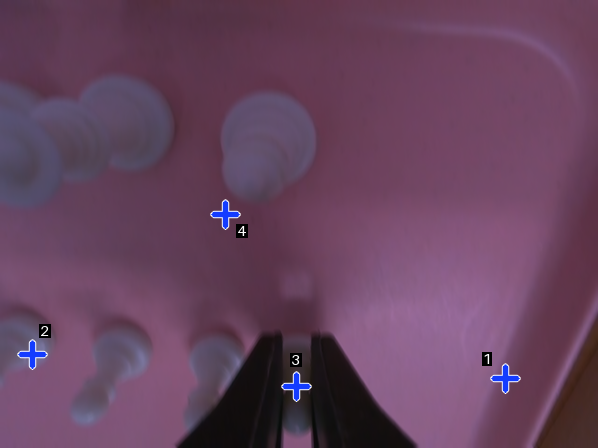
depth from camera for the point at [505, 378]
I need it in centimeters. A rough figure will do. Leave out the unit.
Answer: 10
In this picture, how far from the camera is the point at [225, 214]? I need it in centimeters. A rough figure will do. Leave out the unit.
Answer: 9
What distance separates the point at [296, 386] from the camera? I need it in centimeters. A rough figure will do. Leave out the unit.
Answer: 9
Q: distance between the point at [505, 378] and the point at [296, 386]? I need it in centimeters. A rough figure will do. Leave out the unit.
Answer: 6
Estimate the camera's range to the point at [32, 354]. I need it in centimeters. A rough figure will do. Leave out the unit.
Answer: 10
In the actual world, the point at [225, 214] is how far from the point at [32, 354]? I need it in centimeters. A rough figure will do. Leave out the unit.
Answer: 7
